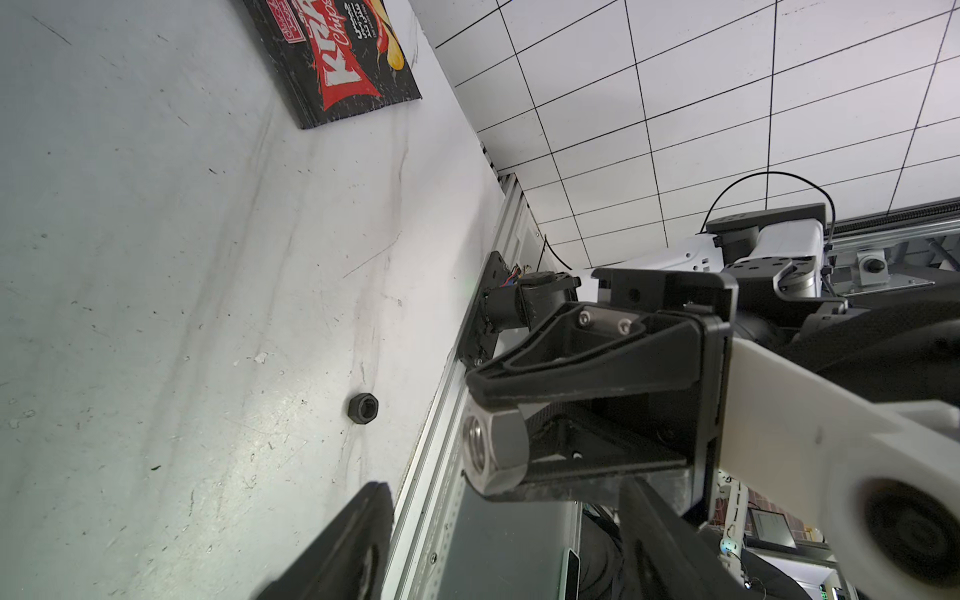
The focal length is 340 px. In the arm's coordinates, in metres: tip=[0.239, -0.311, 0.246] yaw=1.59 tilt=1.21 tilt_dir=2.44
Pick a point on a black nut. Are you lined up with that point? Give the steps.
Black nut: at (365, 407)
Where the gripper would land, going straight down: (173, 454)
Offset right in the image: about 0.134 m
Offset up in the image: about 0.028 m
Image right, in the arm's axes = (cos(yaw), sin(yaw)) = (cos(1.59), sin(1.59)) = (-0.019, 1.000)
Image up, in the arm's axes = (-sin(yaw), cos(yaw)) = (-1.000, -0.019)
Move = offset right * image right + offset up * image up = 0.134 * (-0.019, 1.000) + 0.028 * (-1.000, -0.019) = (-0.031, 0.133) m
New position = tip + move = (0.239, -0.311) + (-0.031, 0.133) = (0.208, -0.178) m
Distance to move = sqrt((-0.031)^2 + 0.133^2) = 0.137 m
Lined up (within 0.02 m)? 0.137 >= 0.02, so no
